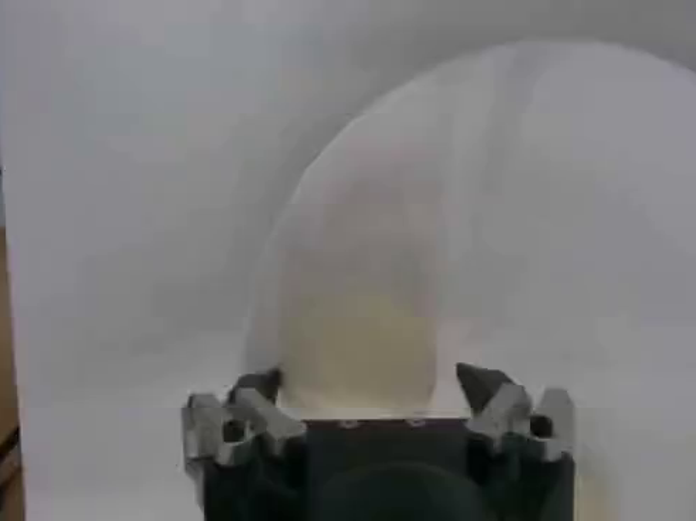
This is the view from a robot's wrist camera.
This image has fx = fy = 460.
Is the point at (370, 143) set back farther from the camera than the point at (411, 496)? Answer in JSON. -> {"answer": true}
Tell me the distance from the camera to the point at (136, 346). [cm] A rough figure will do. Answer in JSON. -> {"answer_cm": 24}
What's the z-distance of the baozi near (360, 319) from the camera? [cm] A rough figure will do. Answer in JSON. -> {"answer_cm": 23}
What's the distance to the point at (579, 126) from the camera position? [cm] A rough figure will do. Answer in JSON. -> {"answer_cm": 23}
Need depth of the point at (197, 20) from the camera. [cm] A rough figure will do. Answer in JSON. -> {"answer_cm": 23}
